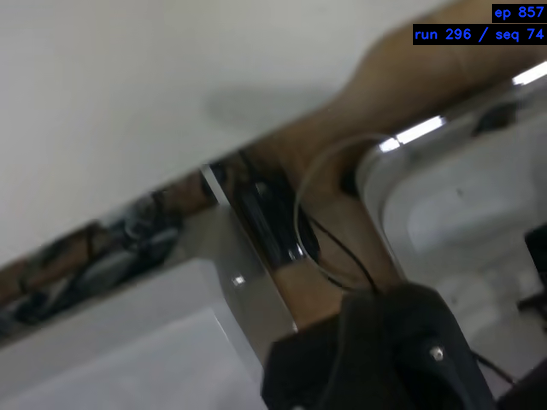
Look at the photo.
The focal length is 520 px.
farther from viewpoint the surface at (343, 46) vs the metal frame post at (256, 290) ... The metal frame post at (256, 290)
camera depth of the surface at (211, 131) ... 0.390 metres
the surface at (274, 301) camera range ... 1.223 metres
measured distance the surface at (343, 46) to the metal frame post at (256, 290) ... 0.763 metres
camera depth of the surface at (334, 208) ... 1.247 metres
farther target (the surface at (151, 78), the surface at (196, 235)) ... The surface at (196, 235)
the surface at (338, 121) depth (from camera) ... 1.206 metres
